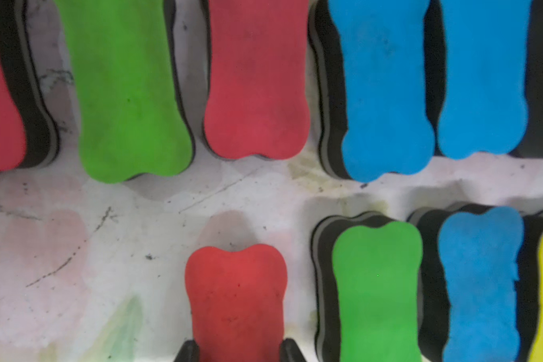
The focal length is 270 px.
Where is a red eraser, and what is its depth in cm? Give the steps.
Position in the image: (257, 111)
Edges: (210, 65), (305, 65)
Span in pixels = 305 - 210 = 95 px
Real span: about 3.3 cm
Depth = focal length * real span / span in pixels = 270 * 3.3 / 95 = 9.4 cm
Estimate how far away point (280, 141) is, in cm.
9.6
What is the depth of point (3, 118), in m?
0.084
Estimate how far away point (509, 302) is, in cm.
11.6
